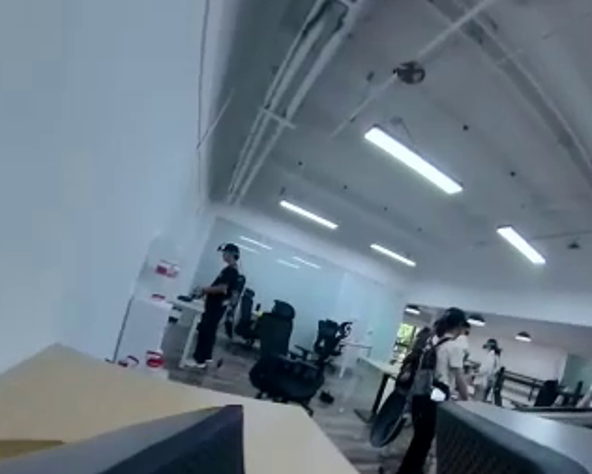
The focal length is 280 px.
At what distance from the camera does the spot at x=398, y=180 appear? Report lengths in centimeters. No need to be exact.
438

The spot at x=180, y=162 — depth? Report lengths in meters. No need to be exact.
1.92

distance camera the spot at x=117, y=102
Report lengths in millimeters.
742

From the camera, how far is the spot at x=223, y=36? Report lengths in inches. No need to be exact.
54

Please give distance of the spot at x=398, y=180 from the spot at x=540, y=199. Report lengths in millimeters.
2152

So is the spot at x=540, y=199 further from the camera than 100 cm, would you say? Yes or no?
yes

